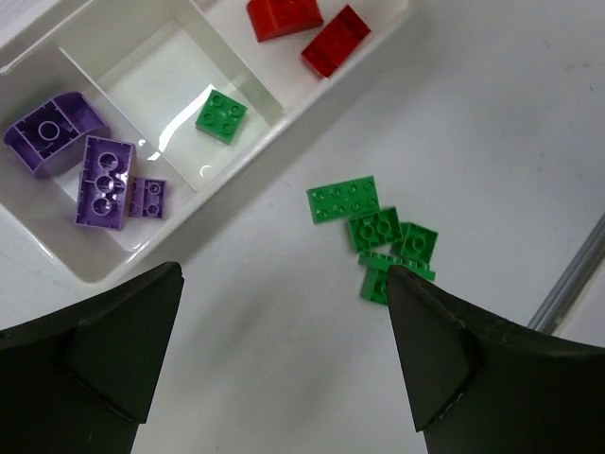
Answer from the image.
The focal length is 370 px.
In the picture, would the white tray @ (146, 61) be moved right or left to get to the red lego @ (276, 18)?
Right.
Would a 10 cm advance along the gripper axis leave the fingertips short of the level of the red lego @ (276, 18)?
Yes.
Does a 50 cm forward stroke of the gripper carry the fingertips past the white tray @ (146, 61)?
Yes.
